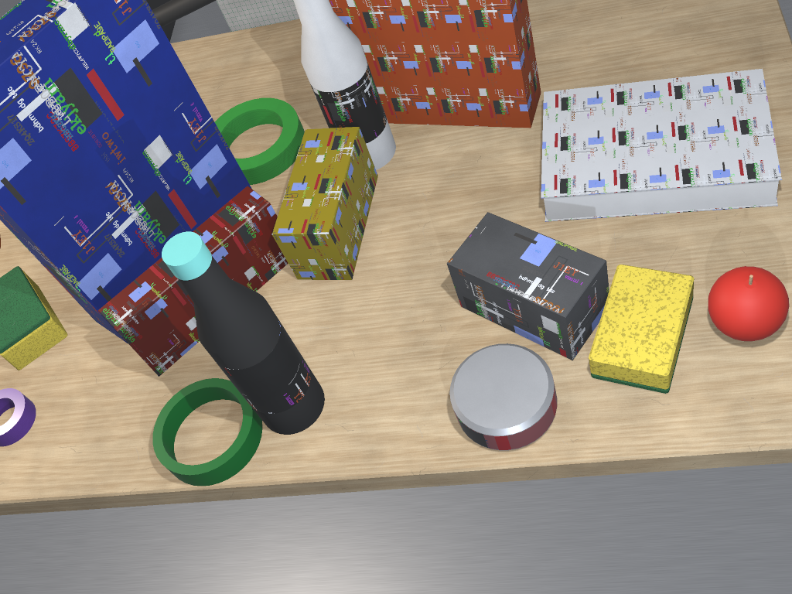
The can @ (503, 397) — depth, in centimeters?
70.9
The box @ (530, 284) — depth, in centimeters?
72.4
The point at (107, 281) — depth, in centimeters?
83.4
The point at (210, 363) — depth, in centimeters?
84.5
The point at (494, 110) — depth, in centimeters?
91.1
